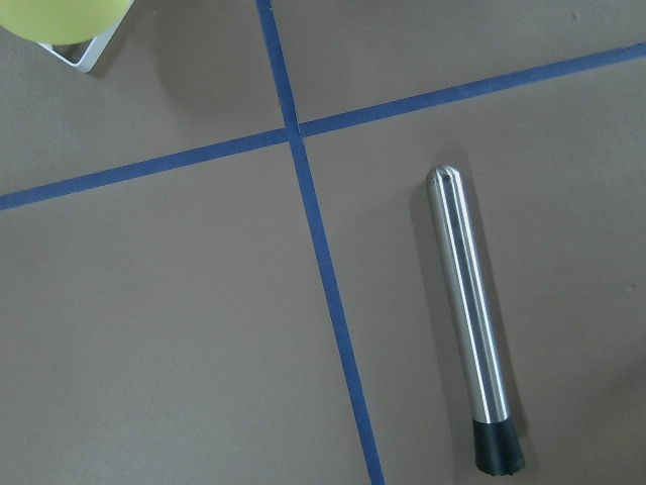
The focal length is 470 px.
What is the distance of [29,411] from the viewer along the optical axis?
334 millimetres

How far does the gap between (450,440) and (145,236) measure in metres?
0.259

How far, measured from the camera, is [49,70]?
1.052 ft

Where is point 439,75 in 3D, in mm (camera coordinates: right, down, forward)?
(79, -116, 321)

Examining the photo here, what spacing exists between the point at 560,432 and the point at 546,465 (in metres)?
0.026

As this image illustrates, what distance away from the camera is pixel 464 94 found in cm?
32.1

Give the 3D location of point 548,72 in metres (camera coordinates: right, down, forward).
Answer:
(0.154, -0.118, 0.321)

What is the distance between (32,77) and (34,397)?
0.224 metres

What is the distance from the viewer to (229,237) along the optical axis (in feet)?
1.073

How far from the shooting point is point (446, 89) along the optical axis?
0.321m

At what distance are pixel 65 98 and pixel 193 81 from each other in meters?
0.089

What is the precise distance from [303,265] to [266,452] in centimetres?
13.7

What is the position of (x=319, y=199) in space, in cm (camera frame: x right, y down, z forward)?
(-0.3, -3.2, 32.6)

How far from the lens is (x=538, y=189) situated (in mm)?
325

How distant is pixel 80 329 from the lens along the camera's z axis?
1.085 ft

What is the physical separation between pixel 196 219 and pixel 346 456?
199 millimetres

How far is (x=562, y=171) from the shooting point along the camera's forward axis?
324 millimetres

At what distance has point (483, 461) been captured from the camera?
1.027 feet
